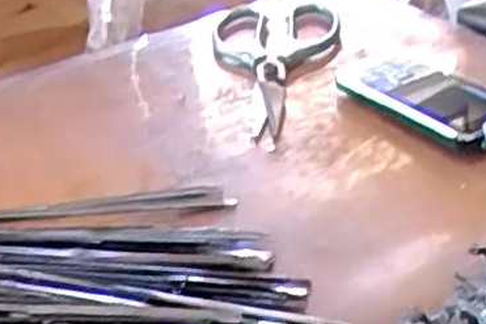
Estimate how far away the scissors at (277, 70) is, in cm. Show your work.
Edges: (275, 13), (275, 144)
Physical span across the line of sight ~ 9.3 cm
Apparent span = 144 - 13 = 131 px
Focal length ~ 830 px
Distance from the camera = focal length * physical span / apparent span = 830 * 9.3 / 131 = 58.9 cm
